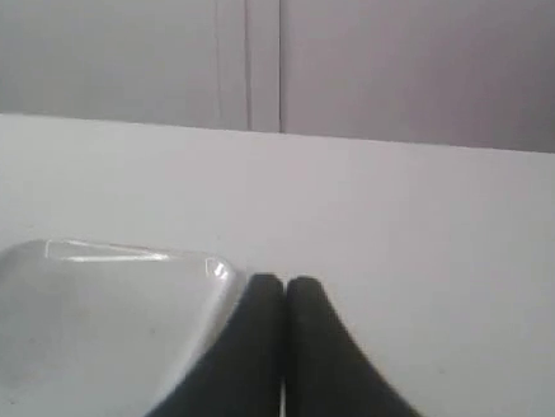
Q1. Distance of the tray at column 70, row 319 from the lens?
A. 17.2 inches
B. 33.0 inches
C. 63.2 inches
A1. A

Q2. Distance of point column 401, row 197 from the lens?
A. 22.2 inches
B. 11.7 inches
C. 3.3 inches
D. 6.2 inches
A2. A

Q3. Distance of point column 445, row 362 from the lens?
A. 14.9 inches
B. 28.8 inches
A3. A

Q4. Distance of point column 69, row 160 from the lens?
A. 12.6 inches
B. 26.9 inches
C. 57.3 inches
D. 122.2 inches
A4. B

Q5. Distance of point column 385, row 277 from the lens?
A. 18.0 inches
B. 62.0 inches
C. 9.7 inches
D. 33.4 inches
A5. A

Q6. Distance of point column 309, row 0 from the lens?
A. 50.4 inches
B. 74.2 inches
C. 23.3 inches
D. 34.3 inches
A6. D

